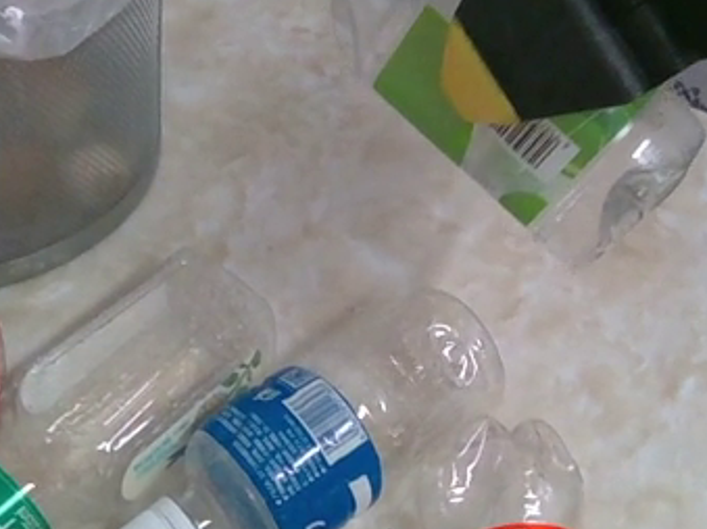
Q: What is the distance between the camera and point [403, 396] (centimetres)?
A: About 37.8 centimetres
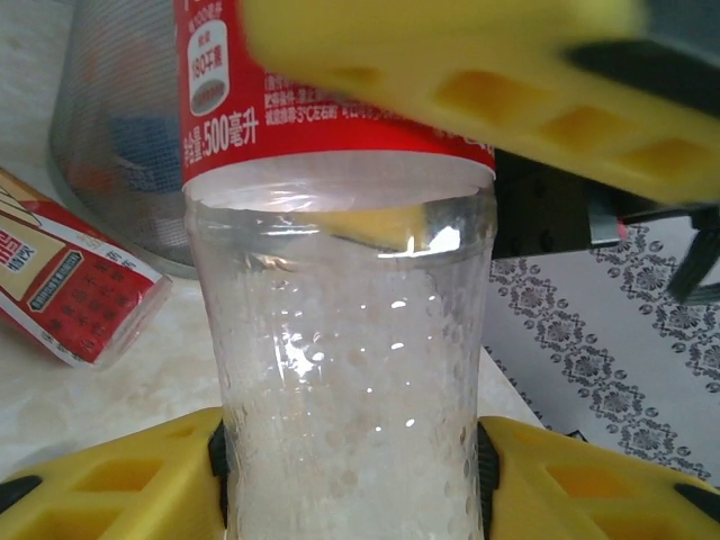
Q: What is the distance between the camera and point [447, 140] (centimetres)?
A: About 6.6 centimetres
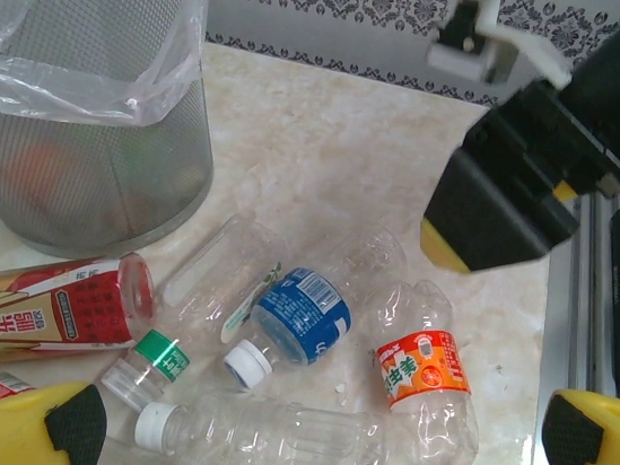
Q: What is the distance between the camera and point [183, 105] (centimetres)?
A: About 36.3 centimetres
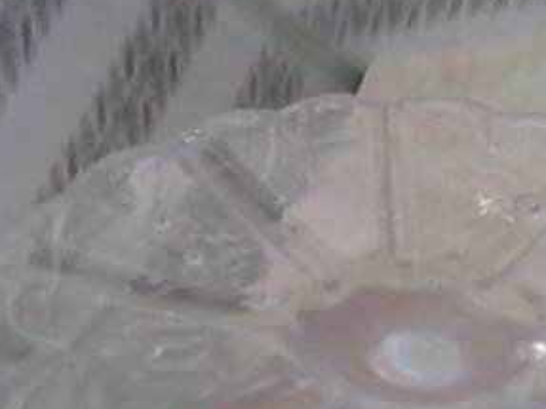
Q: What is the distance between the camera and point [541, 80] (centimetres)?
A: About 64.0 centimetres
